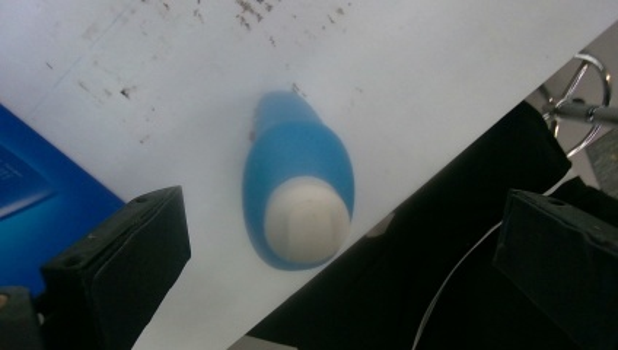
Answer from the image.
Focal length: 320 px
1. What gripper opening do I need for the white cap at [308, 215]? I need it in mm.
32 mm
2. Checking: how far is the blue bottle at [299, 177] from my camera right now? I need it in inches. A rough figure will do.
5 in
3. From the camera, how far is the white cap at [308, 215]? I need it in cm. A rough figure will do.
12 cm
